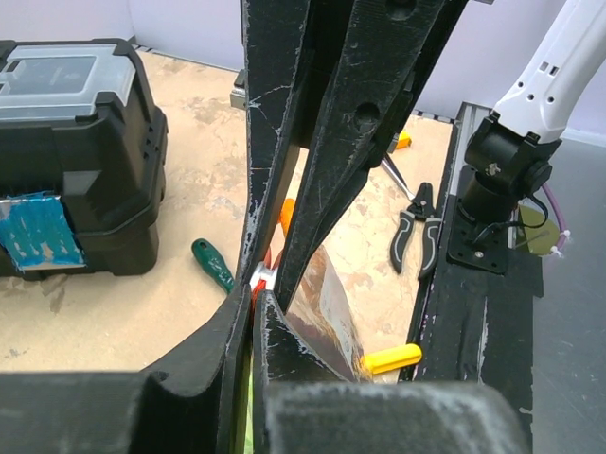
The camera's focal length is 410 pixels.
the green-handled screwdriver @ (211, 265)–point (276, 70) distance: 37 cm.
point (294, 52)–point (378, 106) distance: 3 cm.
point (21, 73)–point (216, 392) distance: 44 cm.
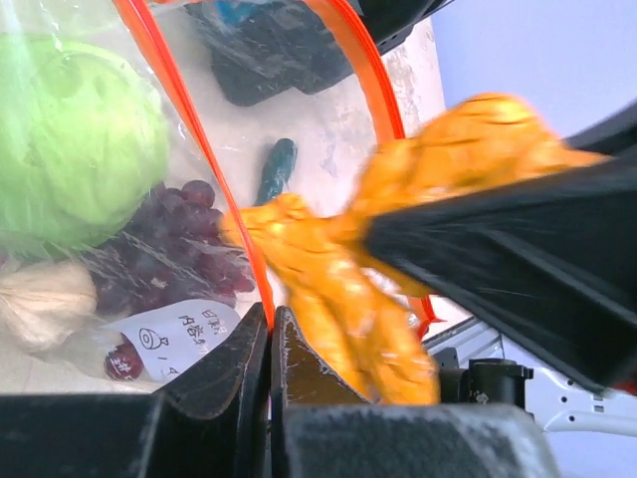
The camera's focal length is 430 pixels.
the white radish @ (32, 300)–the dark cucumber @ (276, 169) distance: 28 cm.
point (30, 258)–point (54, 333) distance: 3 cm.
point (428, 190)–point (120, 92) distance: 12 cm.
